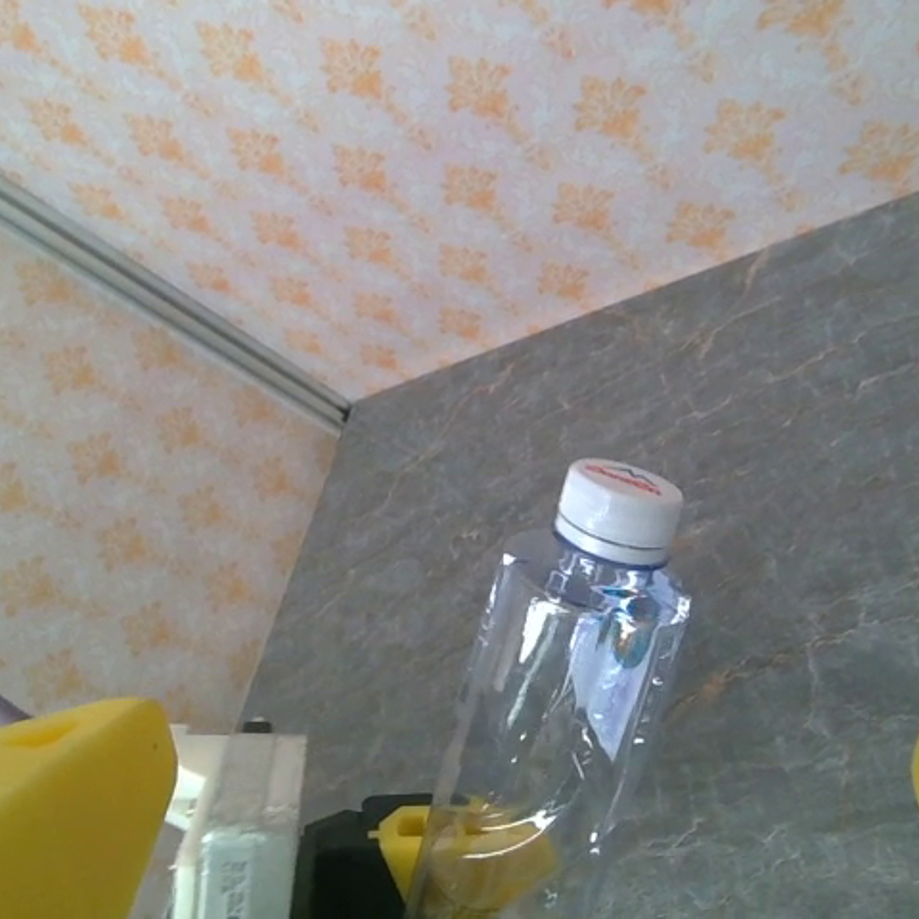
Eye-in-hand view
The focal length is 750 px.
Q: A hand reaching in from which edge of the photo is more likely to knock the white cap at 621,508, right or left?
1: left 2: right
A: 2
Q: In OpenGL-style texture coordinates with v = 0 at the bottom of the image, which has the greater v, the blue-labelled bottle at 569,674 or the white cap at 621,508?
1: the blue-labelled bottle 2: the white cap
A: 2
